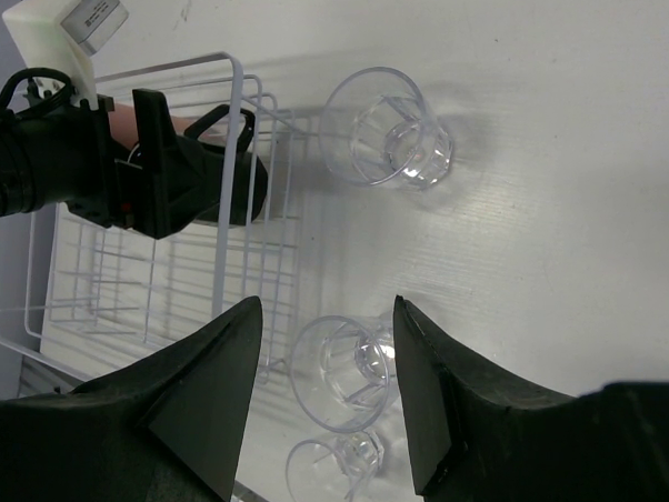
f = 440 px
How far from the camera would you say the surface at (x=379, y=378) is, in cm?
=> Maybe 39.2 cm.
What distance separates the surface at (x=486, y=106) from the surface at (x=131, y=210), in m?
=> roughly 0.285 m
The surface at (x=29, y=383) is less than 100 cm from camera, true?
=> Yes
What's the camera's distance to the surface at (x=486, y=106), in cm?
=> Estimated at 34.9 cm.
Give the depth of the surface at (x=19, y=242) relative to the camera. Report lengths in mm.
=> The depth is 695 mm.
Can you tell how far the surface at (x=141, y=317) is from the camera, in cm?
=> Roughly 57.7 cm from the viewpoint.
